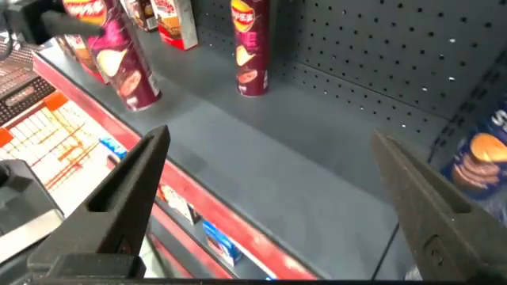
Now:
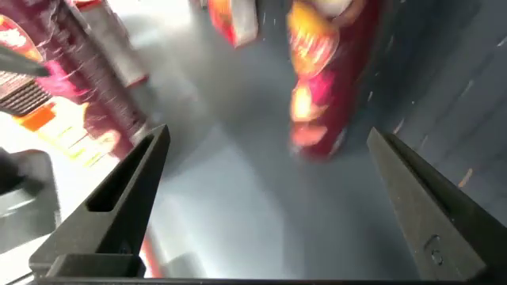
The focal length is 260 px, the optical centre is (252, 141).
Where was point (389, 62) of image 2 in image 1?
[280, 33]
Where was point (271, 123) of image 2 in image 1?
[222, 87]
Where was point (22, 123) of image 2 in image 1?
out of view
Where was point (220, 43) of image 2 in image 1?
[172, 50]
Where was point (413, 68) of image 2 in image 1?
[292, 32]
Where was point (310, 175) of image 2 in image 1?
[253, 107]
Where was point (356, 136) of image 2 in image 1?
[275, 85]
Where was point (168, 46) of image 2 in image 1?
hidden
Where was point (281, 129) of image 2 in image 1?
[229, 89]
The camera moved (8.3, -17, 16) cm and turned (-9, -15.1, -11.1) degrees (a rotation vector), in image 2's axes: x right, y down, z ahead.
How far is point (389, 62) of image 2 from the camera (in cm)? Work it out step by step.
In image 1: (280, 33)
Lens distortion: small
Without the rotation = (280, 33) rotated by (9, 15.1, 11.1) degrees = (388, -14)
Shift in y = -14 - 62 = -76 px
Pixels from centre = -14 - 141 = -155 px
Depth = (focal length * move down - pixels from centre * move ahead) / shift = (260 * (-17) - (-155) * 16) / (-76) = (-4420 - (-2480)) / (-76) = -1940 / (-76) = 25.5 cm
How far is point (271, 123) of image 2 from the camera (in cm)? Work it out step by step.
In image 1: (222, 87)
Lens distortion: small
Without the rotation = (222, 87) rotated by (9, 15.1, 11.1) degrees = (307, 44)
Shift in y = 44 - 123 = -79 px
Pixels from centre = 44 - 141 = -97 px
Depth = (focal length * move down - pixels from centre * move ahead) / shift = (260 * (-17) - (-97) * 16) / (-79) = (-4420 - (-1552)) / (-79) = -2868 / (-79) = 36.3 cm
